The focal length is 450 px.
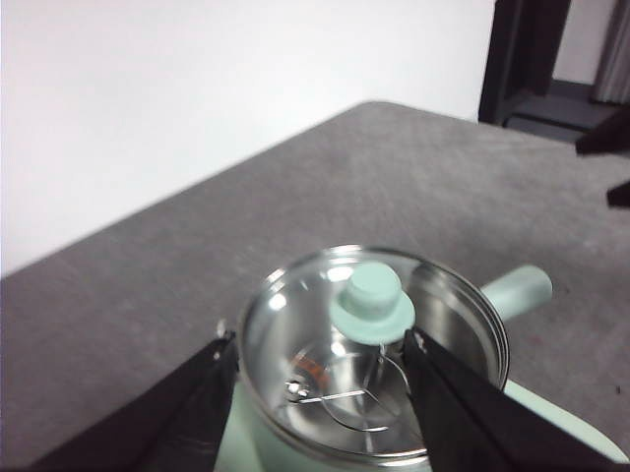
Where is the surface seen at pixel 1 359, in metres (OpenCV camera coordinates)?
(-0.320, 0.123, 0.446)

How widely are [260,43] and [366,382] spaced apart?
59.4 cm

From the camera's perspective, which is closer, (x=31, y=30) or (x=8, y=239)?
(x=31, y=30)

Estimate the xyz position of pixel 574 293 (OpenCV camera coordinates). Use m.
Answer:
(0.271, 0.061, 0.484)

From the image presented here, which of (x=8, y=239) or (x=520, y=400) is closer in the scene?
(x=520, y=400)

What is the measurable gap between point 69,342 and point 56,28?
1.144 ft

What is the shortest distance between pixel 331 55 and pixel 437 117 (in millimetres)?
238

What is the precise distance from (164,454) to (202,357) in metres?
0.03

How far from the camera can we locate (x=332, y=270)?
325mm

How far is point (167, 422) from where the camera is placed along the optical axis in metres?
0.08

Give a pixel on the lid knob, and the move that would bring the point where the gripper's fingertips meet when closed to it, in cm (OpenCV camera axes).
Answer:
(370,302), offset (2.6, 0.9, 11.0)

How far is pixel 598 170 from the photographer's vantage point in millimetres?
689

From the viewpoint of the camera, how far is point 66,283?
0.53 meters

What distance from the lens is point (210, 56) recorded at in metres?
0.66

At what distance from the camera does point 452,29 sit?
1.13m

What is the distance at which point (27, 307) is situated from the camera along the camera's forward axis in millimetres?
504

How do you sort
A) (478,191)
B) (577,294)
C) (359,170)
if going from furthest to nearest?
(359,170), (478,191), (577,294)

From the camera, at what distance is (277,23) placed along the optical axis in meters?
0.73
